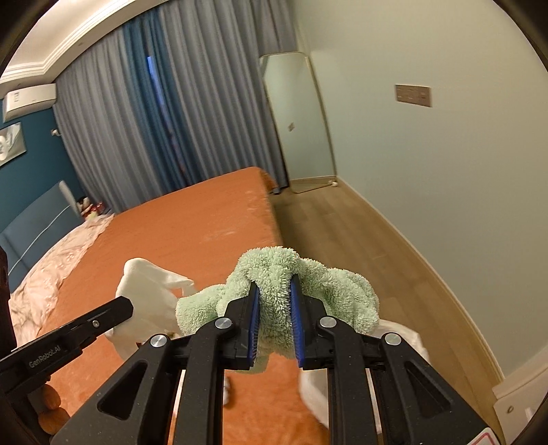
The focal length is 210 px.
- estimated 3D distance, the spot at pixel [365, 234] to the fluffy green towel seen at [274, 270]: 143.7 centimeters.
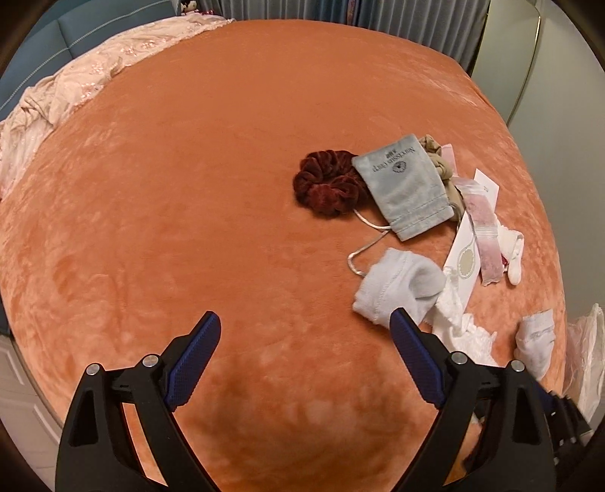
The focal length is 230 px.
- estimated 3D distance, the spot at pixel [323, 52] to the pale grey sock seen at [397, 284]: 67.3 centimeters.
